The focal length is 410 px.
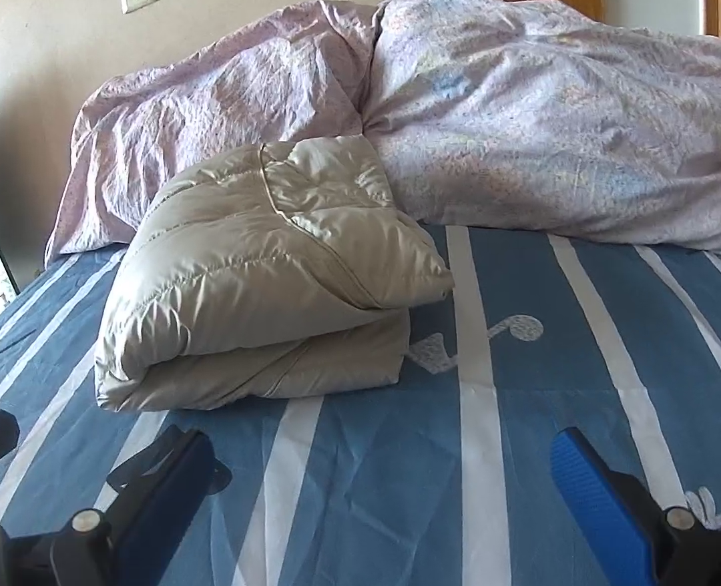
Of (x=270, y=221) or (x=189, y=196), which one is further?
(x=189, y=196)

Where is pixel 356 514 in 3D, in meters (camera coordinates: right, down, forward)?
(-0.004, 0.132, 0.218)

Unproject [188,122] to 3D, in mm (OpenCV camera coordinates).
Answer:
(-252, -251, 525)

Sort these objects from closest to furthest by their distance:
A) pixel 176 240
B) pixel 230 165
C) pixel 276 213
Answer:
pixel 176 240, pixel 276 213, pixel 230 165

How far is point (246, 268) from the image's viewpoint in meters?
0.254

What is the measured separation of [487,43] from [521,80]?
0.065 meters

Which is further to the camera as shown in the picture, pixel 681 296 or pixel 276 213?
pixel 681 296

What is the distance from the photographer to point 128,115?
0.570 m

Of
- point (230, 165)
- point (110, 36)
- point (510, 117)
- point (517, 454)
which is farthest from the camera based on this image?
point (110, 36)

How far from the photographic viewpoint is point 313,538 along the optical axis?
207 millimetres

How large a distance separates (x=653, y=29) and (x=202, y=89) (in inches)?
26.03

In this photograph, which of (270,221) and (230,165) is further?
(230,165)

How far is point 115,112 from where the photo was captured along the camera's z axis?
22.69 inches

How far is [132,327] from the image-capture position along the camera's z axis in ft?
0.799

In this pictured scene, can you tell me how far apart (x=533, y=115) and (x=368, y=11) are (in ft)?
0.907

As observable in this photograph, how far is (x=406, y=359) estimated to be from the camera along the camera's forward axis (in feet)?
1.072

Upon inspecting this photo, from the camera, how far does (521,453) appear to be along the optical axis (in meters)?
0.239

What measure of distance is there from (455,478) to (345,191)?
0.256 metres

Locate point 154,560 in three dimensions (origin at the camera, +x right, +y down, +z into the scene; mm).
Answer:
(-46, 57, 67)

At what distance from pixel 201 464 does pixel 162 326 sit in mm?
168

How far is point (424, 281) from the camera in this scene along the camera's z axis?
11.01 inches

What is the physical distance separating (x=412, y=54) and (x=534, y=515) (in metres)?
0.503

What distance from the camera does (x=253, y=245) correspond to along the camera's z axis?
0.265 m
